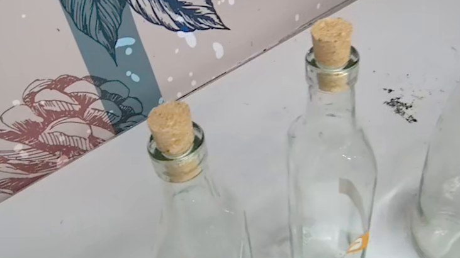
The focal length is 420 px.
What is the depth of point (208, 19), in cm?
65.1
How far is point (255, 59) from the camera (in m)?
0.681
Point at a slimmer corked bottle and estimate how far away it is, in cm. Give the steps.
Position in the image: (333, 164)
Edges: (288, 167), (376, 167)
Size in the image = 376 − 288 = 88 px
Real size ≈ 5.6 cm
Depth = focal length × real size ÷ size in the image = 420 × 5.6 ÷ 88 = 26.7 cm
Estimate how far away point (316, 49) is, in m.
0.235
